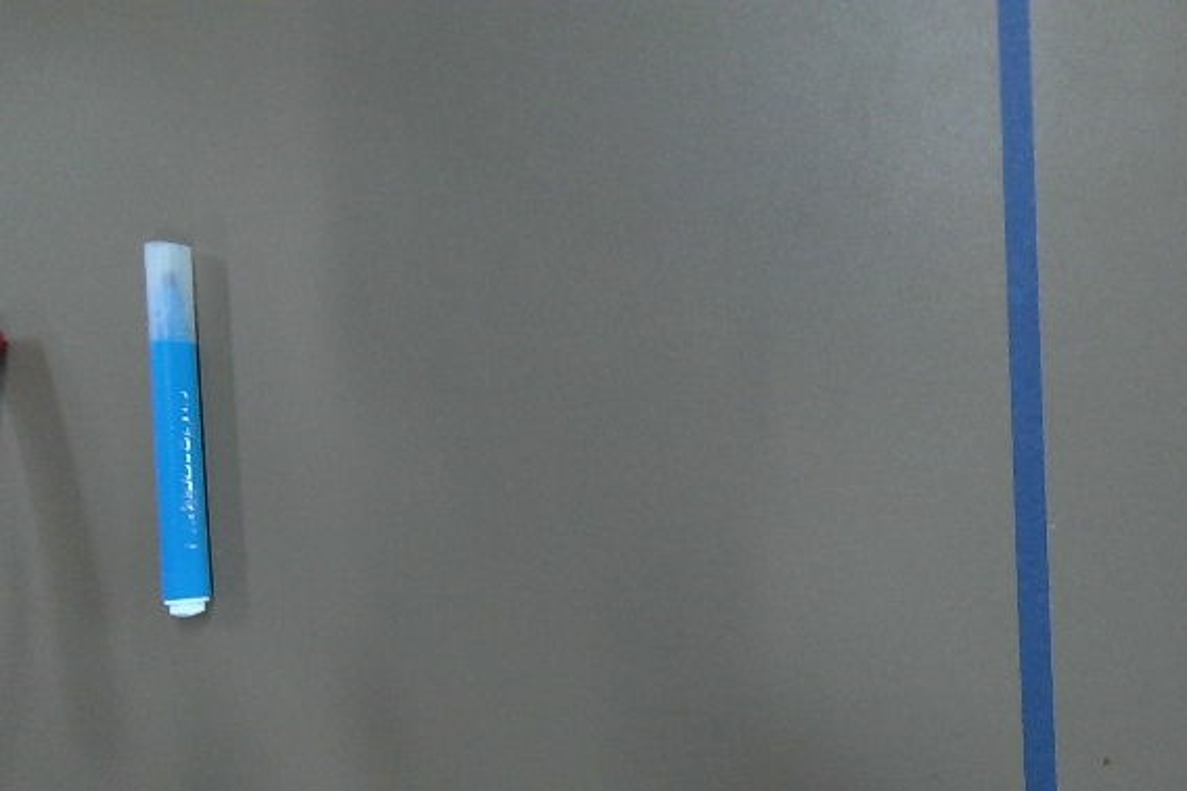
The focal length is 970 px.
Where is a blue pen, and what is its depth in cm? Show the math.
Pixel: (174, 356)
Edges: (169, 244), (188, 616)
Size in the image = √((188 - 169)² + (616 - 244)²) = 372 px
Real size ≈ 13.3 cm
Distance from the camera = focal length · real size / size in the image = 970 · 13.3 / 372 = 34.7 cm
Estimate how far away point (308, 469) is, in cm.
34.9
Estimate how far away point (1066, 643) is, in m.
0.317
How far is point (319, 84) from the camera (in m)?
0.352
